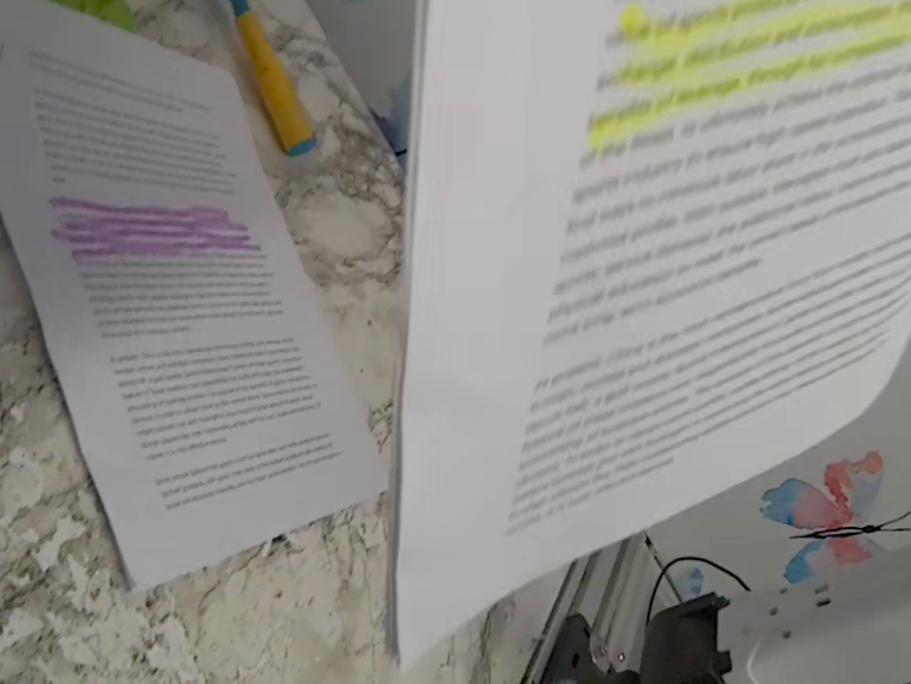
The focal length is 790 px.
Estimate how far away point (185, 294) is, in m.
0.468
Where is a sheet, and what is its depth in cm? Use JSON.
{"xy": [215, 411], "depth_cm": 44.9}
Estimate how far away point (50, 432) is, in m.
0.367
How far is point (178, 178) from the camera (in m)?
0.498
